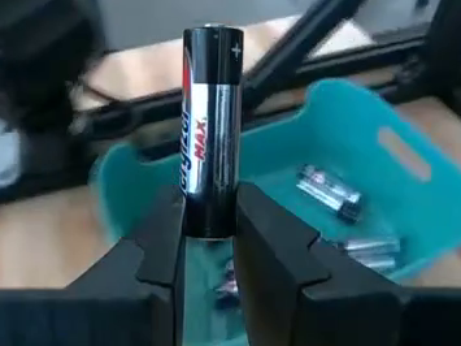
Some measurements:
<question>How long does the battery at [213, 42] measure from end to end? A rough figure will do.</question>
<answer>Estimated 5 centimeters.</answer>
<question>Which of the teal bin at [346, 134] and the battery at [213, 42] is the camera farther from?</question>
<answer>The teal bin.</answer>
